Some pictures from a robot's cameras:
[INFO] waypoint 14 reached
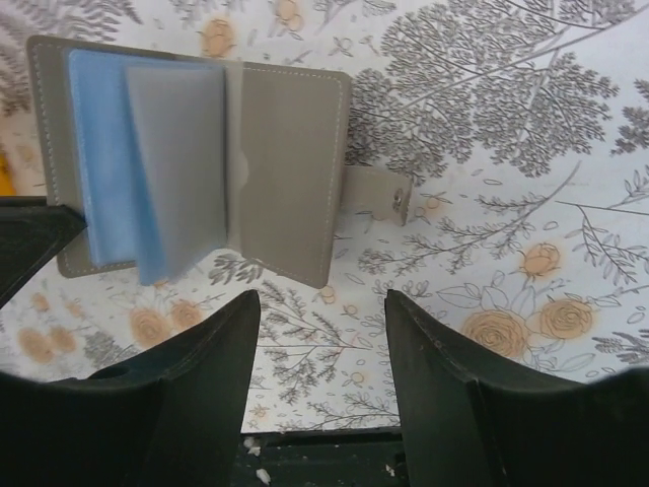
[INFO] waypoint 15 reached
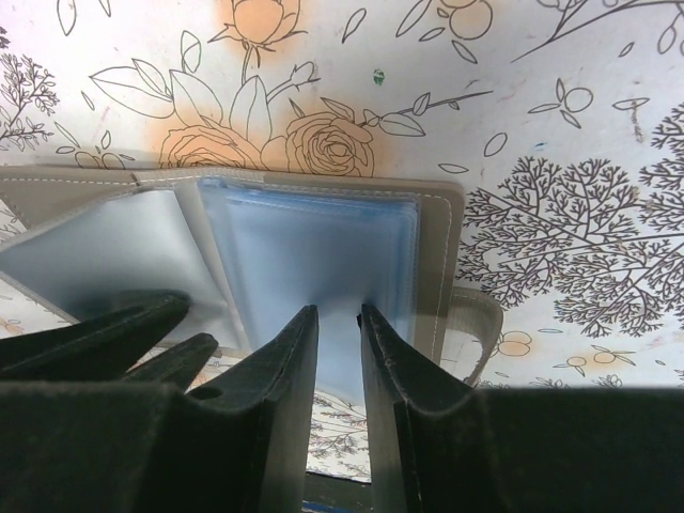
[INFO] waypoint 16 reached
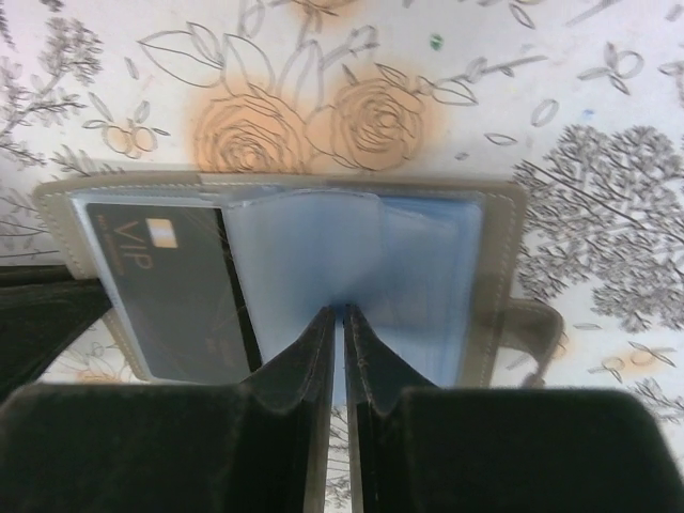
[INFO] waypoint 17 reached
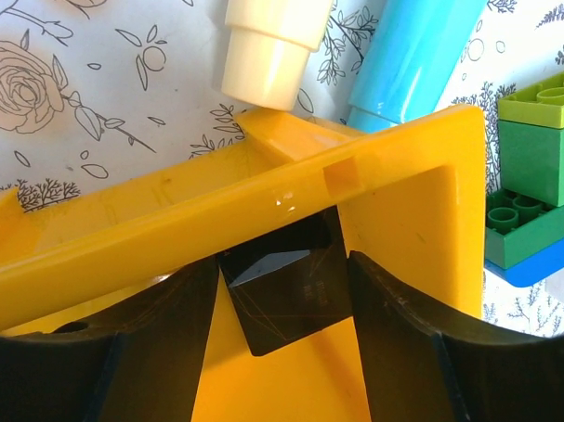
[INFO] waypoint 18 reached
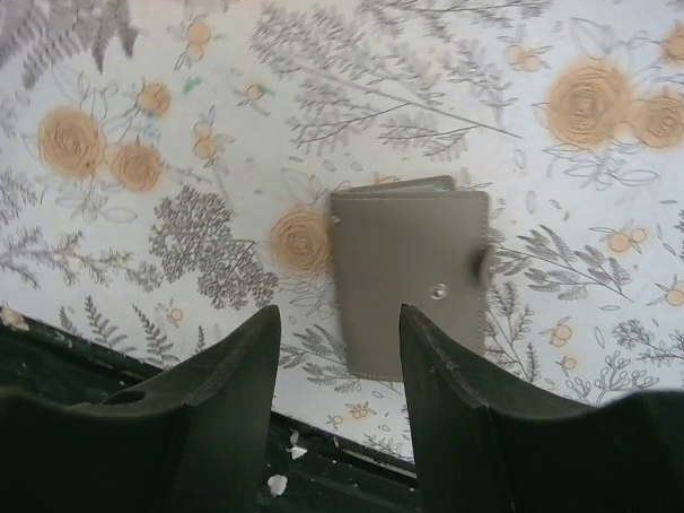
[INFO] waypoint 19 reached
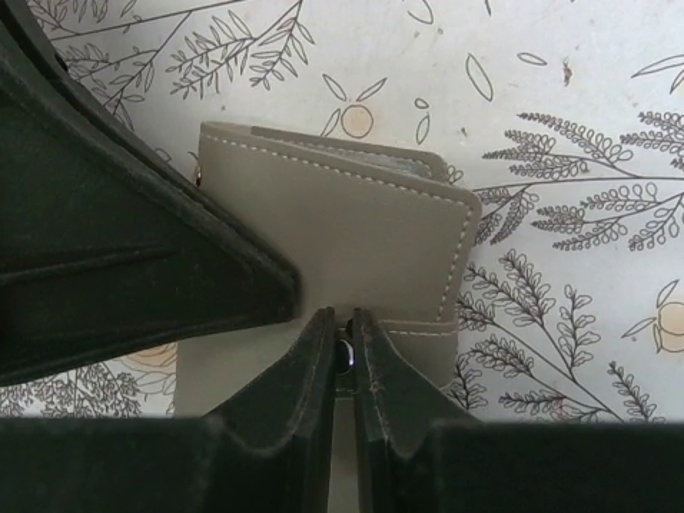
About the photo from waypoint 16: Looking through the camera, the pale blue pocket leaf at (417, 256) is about 0.135 metres away.
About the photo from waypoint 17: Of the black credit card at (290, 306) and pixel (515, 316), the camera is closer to the black credit card at (290, 306).
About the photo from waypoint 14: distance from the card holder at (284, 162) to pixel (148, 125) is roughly 0.061 metres
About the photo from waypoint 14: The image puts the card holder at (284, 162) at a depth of 0.192 metres.
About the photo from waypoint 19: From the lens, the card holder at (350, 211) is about 0.148 metres away.
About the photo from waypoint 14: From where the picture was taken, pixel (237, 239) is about 0.226 metres away.
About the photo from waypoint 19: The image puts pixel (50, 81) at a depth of 0.120 metres.
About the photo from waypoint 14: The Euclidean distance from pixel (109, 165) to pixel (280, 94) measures 0.082 metres.
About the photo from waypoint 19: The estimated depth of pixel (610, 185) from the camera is 0.141 metres.
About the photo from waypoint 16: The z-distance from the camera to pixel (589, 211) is 0.120 metres.
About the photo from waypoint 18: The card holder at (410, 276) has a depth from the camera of 0.236 metres.
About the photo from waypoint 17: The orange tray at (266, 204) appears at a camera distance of 0.067 metres.
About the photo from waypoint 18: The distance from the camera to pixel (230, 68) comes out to 0.243 metres.
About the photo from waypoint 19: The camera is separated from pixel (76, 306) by 0.131 metres.
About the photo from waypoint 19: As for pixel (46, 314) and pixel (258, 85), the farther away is pixel (258, 85).
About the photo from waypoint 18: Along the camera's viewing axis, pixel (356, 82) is 0.241 metres out.
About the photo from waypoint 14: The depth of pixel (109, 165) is 0.172 metres.
